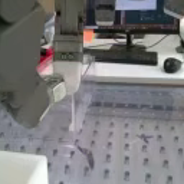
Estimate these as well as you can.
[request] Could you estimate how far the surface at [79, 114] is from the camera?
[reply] about 12.6 in
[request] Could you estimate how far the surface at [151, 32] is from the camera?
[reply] about 40.4 in
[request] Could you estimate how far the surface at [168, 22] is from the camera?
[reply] about 39.2 in
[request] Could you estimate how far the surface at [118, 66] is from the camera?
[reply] about 33.8 in
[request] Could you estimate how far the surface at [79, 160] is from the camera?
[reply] about 10.2 in
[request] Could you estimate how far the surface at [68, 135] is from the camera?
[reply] about 11.7 in
